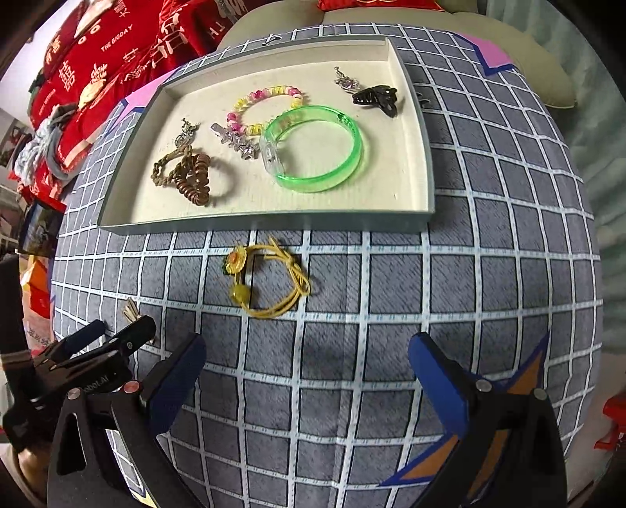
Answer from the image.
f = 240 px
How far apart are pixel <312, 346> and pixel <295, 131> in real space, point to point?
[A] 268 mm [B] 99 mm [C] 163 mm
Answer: [C]
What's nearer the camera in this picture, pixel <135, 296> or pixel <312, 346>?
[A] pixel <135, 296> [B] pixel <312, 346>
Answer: [B]
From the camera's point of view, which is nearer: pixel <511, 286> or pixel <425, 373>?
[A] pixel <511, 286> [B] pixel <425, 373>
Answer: [B]
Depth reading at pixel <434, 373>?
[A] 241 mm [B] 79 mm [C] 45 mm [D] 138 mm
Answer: [B]
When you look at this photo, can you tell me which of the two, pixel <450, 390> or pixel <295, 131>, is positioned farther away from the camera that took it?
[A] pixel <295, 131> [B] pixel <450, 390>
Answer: [A]
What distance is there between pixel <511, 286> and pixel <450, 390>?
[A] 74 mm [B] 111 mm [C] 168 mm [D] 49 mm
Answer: [B]
